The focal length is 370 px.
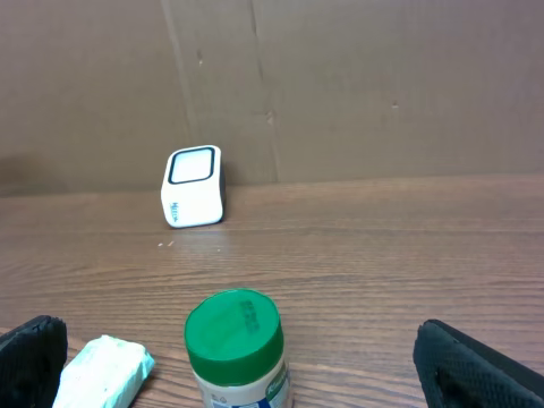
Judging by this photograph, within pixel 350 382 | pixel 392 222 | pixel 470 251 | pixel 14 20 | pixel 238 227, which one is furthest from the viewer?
pixel 14 20

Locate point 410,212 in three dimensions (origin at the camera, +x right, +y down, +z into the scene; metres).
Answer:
(0.182, 0.011, 0.502)

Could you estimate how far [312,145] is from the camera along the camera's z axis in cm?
61.1

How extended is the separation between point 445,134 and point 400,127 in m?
0.06

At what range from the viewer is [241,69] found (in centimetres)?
58.1

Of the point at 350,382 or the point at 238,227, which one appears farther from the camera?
the point at 238,227

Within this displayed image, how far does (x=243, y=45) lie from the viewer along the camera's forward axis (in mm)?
562

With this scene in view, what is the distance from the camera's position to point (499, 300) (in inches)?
13.54

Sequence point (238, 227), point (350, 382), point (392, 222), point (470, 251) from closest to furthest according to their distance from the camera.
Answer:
point (350, 382), point (470, 251), point (392, 222), point (238, 227)

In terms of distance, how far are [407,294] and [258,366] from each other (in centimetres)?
19.7

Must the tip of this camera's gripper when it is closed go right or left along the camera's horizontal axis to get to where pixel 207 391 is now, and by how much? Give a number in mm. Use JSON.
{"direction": "left", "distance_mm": 33}

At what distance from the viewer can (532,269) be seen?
37.5 cm

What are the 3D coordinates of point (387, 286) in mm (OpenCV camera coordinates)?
(114, 82, 379)

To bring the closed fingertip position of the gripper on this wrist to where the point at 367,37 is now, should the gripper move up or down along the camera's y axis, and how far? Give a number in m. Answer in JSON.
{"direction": "up", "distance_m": 0.266}

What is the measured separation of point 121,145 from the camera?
70.1 centimetres

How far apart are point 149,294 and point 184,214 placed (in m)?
0.15

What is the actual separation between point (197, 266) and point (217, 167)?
0.17 m

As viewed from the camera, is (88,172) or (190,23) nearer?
(190,23)

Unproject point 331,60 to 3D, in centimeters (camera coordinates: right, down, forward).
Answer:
(8.6, -21.0, 54.5)

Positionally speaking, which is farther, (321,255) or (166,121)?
(166,121)

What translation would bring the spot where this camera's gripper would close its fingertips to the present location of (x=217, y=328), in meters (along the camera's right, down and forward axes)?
(-0.029, 0.048, 0.147)

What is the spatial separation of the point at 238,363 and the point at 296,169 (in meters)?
0.45

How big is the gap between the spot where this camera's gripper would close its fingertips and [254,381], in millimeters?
151

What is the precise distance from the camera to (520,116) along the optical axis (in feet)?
1.72

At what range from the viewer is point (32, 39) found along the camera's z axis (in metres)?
0.64

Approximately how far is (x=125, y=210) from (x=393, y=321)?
0.49 m

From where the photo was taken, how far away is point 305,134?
60.6cm
